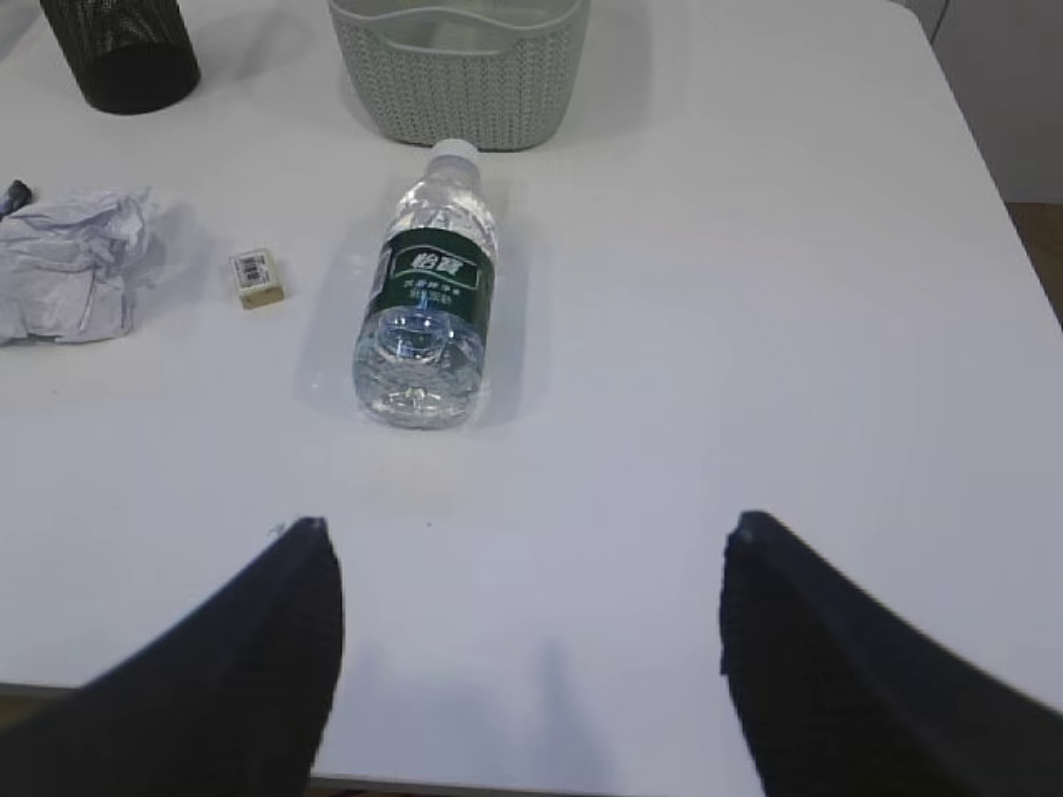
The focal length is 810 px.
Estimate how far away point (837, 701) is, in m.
0.08
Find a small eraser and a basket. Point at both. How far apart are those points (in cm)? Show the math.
Small eraser: pixel (256, 274), depth: about 44.4 cm
Basket: pixel (474, 70), depth: about 47.2 cm
Offset in the image plane: about 16.8 cm
Depth offset = 47.2 - 44.4 = 2.8 cm
Straight-line distance = sqrt(offset in the image plane^2 + depth offset^2) = sqrt(16.8^2 + 2.8^2) = 17.0 cm
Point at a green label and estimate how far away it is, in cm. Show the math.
Pixel: (434, 269)
Edge pixels: (378, 266), (492, 291)
Apparent span = sqrt((492 - 378)^2 + (291 - 266)^2) = 117 px
True span: about 5.6 cm
Distance from the camera = focal length * true span / apparent span = 810 * 5.6 / 117 = 38.8 cm
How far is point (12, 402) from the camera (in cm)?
40.6
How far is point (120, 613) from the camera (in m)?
0.34
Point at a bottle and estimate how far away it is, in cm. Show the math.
Pixel: (422, 339)
Edge pixels: (376, 276), (493, 291)
Apparent span = sqrt((493 - 376)^2 + (291 - 276)^2) = 118 px
True span: about 5.7 cm
Distance from the camera = focal length * true span / apparent span = 810 * 5.7 / 118 = 39.1 cm
